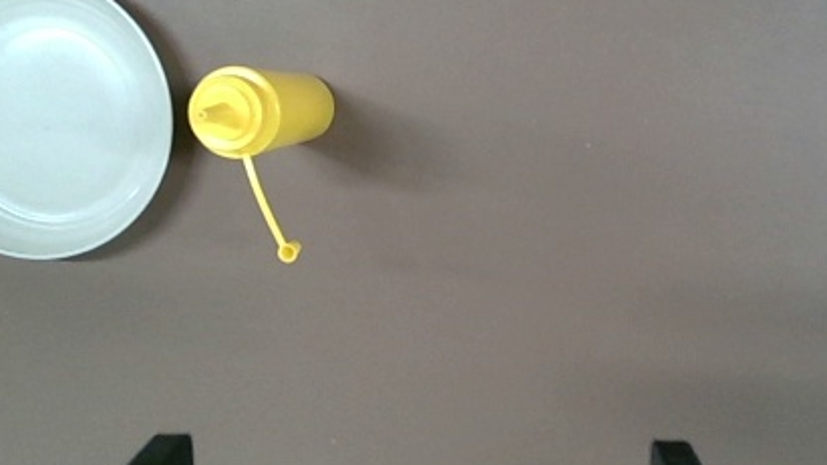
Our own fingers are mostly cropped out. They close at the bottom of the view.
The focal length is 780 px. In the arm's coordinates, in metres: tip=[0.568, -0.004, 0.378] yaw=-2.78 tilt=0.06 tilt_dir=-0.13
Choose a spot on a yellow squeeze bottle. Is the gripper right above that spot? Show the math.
Yellow squeeze bottle: at (266, 111)
Going straight down, the gripper lands at: (485, 210)
Gap right in the picture ≈ -0.113 m
Gap up in the picture ≈ 0.071 m
Picture right, in the arm's axes = (cos(yaw), sin(yaw)) = (cos(-2.78), sin(-2.78)) = (-0.935, -0.354)
Picture up, in the arm's axes = (-sin(yaw), cos(yaw)) = (0.354, -0.935)
Move = gap right * picture right + gap up * picture up = -0.113 * (-0.935, -0.354) + 0.071 * (0.354, -0.935) = (0.131, -0.026) m
Target = tip + move = (0.568, -0.004) + (0.131, -0.026) = (0.699, -0.030) m
Length of the move = sqrt(0.131^2 + (-0.026)^2) = 0.134 m
Lined up (within 0.02 m)? 0.134 >= 0.02, so no
